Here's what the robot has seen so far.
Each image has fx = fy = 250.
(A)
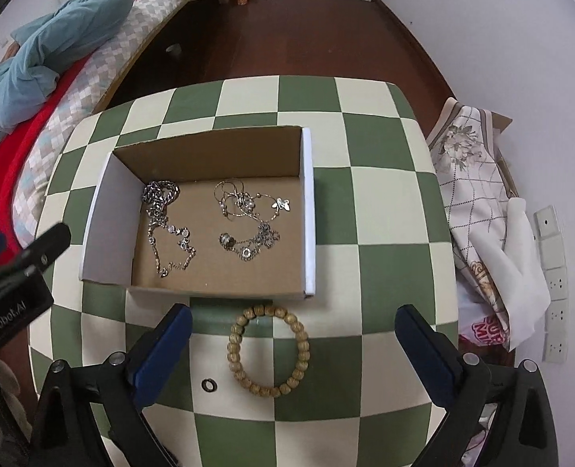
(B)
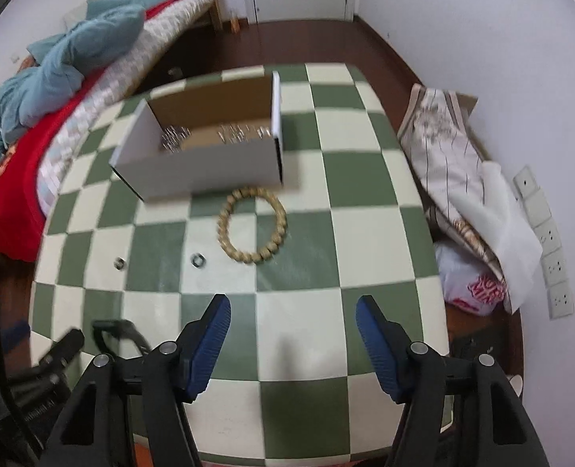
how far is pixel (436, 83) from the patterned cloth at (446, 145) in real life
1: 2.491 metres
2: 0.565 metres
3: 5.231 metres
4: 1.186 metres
2
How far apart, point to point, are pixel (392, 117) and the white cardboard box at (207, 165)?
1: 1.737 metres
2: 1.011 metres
2
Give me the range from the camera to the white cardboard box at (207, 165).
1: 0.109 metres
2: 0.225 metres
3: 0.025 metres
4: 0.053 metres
2
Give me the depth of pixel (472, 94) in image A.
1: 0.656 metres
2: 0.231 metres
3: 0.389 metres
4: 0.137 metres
1
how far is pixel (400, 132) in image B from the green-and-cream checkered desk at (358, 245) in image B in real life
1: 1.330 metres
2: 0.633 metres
2
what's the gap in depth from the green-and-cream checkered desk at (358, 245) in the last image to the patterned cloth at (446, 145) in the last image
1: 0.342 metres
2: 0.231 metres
1
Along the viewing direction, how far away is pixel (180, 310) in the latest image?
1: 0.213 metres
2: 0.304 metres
1
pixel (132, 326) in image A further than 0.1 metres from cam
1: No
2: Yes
2
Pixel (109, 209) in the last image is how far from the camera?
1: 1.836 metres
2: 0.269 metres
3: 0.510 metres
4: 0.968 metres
2
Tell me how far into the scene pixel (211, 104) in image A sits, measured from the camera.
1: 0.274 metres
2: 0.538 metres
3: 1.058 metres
1
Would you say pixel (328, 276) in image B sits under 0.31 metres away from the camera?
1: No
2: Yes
2
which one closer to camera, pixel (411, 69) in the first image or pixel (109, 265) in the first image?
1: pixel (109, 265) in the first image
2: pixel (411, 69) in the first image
1
